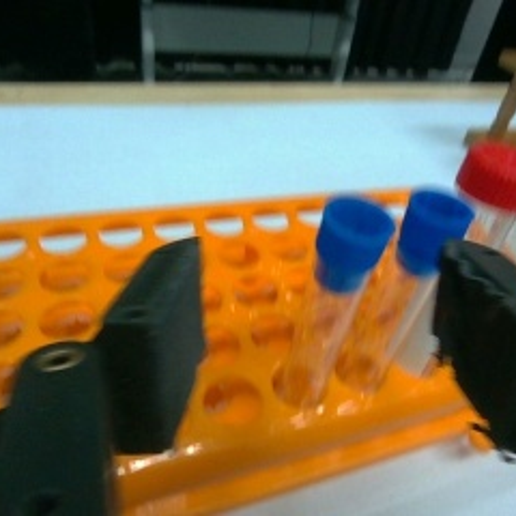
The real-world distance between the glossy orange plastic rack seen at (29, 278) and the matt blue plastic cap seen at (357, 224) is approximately 0.13 m.
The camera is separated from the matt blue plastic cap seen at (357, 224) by 0.11 m.
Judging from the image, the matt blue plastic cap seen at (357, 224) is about 0.02 m long.
